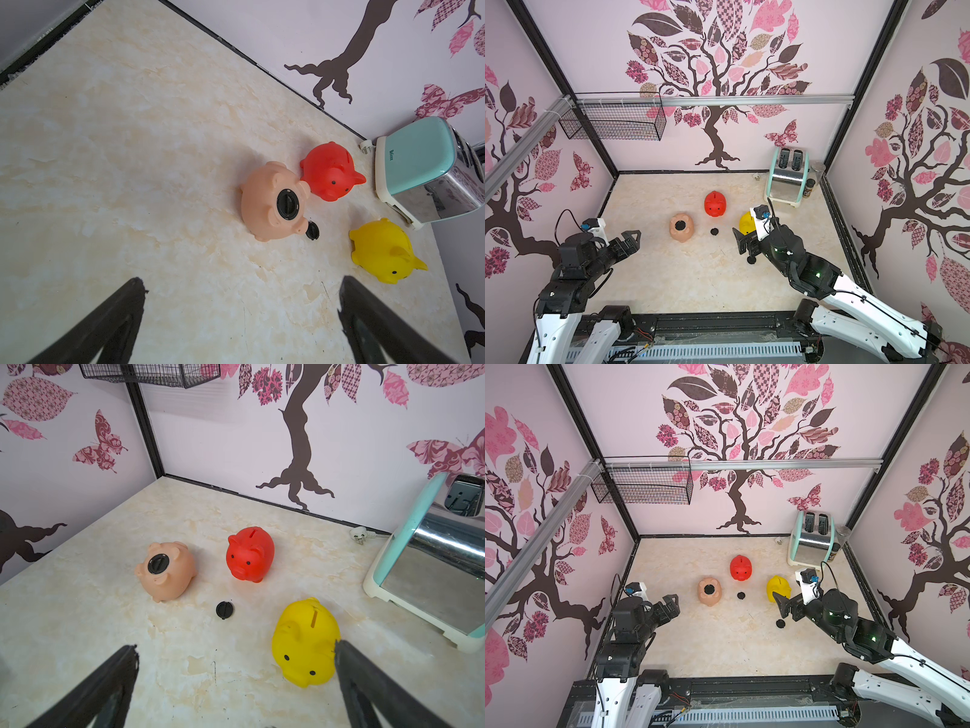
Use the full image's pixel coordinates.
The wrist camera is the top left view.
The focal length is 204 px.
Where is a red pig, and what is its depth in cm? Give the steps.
Location: (331, 171)
Edges: (314, 148), (343, 195)
Apparent size = √((343 - 314)² + (195 - 148)²) = 55 px
Real size ≈ 11.1 cm
Depth = focal length × real size / apparent size = 204 × 11.1 / 55 = 41.2 cm
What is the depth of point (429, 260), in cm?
61.5
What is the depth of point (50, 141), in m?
0.274
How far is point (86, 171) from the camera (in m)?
0.282
